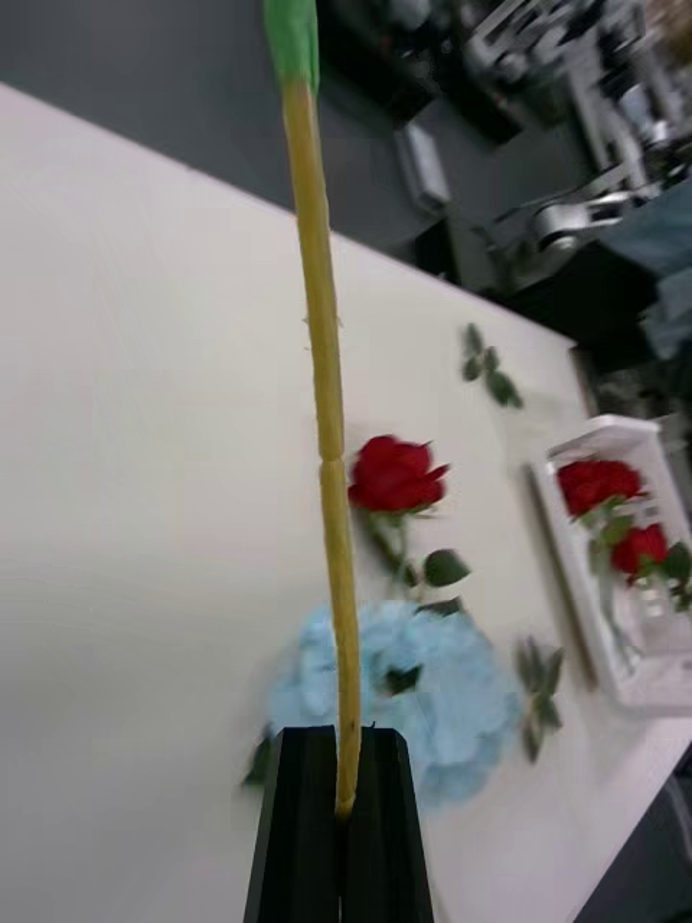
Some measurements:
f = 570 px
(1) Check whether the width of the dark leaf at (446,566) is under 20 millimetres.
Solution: No
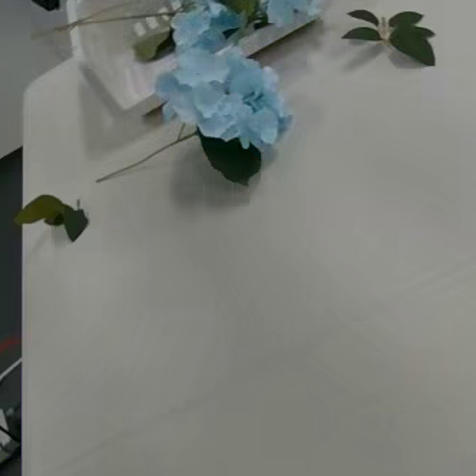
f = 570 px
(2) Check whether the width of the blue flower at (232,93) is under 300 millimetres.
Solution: Yes
